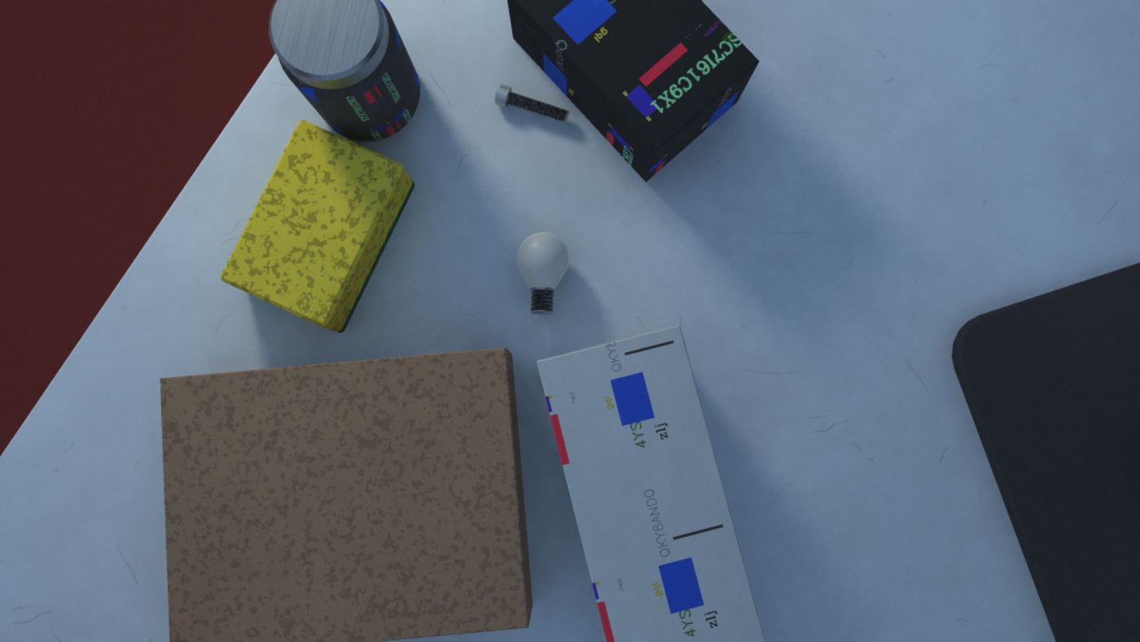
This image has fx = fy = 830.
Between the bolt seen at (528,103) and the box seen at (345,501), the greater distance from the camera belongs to the bolt.
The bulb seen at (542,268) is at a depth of 18.4 inches.
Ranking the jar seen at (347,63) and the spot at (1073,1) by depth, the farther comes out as the spot at (1073,1).
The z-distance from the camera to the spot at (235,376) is 17.2 inches.
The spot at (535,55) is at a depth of 19.6 inches.
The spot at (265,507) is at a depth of 16.9 inches.
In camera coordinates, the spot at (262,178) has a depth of 19.7 inches.
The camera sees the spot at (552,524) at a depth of 18.9 inches.
